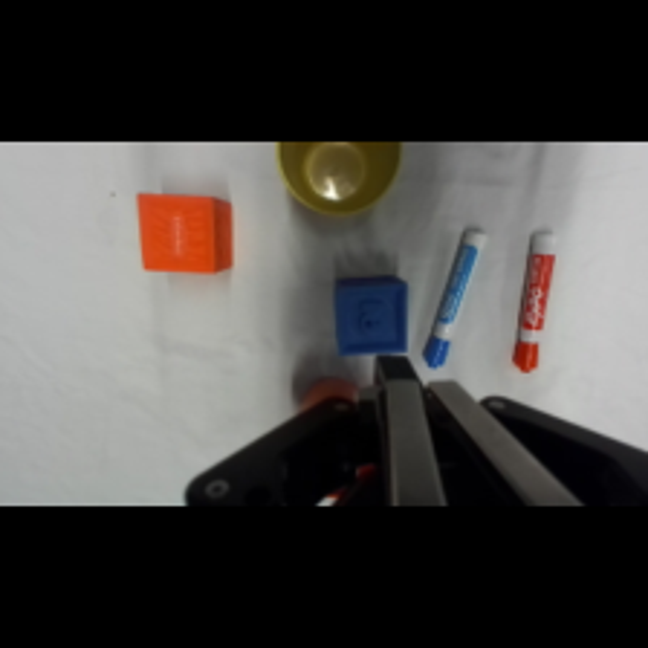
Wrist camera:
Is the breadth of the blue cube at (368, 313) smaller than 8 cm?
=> Yes
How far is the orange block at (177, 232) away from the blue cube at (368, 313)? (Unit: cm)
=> 16.0
